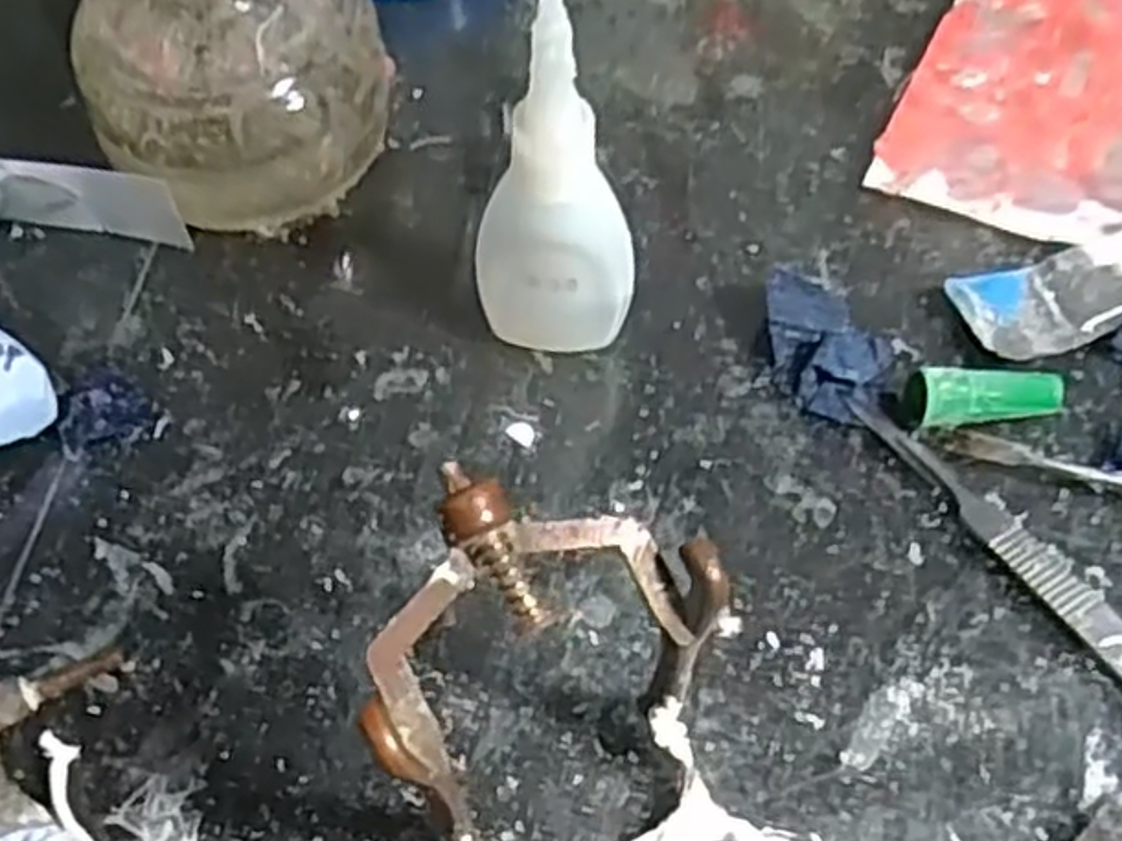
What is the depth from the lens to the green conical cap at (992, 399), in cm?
25.7
